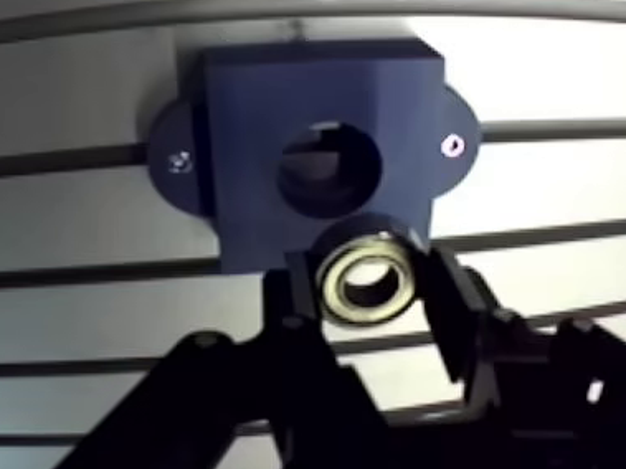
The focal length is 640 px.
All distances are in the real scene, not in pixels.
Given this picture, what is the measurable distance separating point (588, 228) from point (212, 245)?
16.9 centimetres

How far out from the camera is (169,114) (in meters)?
0.202

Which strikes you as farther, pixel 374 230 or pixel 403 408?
pixel 403 408

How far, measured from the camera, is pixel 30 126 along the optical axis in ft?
0.667

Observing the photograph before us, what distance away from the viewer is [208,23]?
197mm

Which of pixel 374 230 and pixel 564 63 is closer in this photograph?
pixel 374 230

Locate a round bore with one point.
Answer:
(326, 169)

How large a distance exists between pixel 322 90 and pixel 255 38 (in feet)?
0.105

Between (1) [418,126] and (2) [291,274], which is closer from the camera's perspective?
(2) [291,274]

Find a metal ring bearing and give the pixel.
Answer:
(369, 276)

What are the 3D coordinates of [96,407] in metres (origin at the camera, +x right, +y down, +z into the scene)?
(-0.100, 0.082, 0.278)

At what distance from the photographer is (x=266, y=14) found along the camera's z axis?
201mm

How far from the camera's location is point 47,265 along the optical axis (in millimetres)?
233

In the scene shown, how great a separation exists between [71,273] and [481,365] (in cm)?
17.6

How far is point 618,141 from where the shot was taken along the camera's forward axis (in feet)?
0.810

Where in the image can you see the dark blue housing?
[298,119]

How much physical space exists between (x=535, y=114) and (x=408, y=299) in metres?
0.101

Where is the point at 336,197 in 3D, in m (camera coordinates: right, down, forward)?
(0.008, -0.013, 0.219)

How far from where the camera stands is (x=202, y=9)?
197 mm

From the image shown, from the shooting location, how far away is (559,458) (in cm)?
8.6
